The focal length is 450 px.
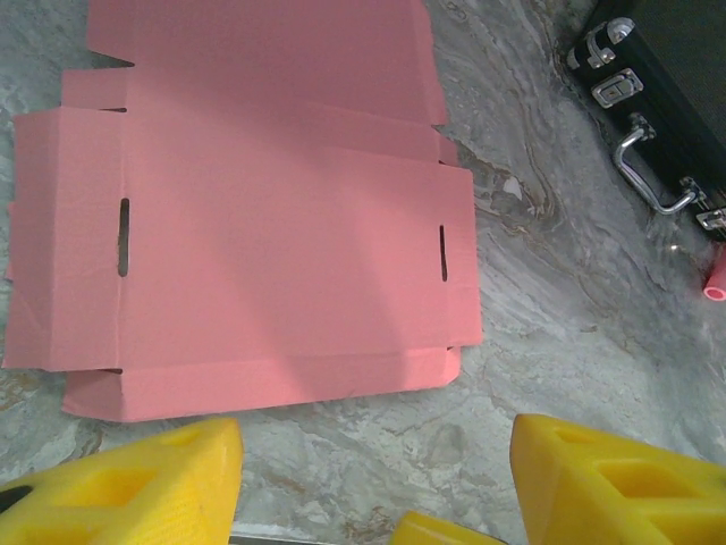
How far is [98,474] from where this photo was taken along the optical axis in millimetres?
69

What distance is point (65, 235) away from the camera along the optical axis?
0.21 metres

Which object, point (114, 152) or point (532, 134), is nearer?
point (114, 152)

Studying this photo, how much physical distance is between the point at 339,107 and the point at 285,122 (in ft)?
0.13

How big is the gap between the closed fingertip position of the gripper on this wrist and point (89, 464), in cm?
5.1

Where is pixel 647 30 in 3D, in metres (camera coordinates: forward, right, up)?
(0.396, 0.251, 0.219)

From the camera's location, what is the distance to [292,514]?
267 mm

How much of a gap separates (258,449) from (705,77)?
1.700 feet

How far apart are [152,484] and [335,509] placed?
0.806ft

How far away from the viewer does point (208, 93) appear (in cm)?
24.7

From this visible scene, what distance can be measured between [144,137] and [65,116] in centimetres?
3.6

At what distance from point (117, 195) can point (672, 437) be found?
522 mm

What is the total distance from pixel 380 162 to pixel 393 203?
1.11 inches

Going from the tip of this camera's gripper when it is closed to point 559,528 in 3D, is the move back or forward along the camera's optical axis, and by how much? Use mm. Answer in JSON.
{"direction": "back", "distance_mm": 22}

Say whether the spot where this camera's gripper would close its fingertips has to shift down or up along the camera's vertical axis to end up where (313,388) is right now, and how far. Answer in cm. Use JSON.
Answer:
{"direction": "down", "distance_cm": 3.2}

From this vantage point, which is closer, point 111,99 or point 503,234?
point 111,99

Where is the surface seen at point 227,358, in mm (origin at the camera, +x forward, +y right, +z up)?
(235, -75, -45)

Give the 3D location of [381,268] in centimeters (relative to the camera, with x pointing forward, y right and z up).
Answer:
(28.4, 0.8, 0.3)

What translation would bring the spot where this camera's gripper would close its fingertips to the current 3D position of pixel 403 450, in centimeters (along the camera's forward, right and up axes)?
(21.3, 2.3, -8.7)

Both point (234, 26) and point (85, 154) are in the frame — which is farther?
point (234, 26)

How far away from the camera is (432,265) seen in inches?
11.94

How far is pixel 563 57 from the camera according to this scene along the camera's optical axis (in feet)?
1.45

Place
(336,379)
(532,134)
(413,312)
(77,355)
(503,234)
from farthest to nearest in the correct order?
(532,134)
(503,234)
(413,312)
(336,379)
(77,355)

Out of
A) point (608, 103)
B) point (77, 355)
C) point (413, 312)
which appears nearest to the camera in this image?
point (77, 355)

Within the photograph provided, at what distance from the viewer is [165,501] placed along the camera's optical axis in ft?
0.21

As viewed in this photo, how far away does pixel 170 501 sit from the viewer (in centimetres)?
6.5

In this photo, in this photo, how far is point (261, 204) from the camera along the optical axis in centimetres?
25.3
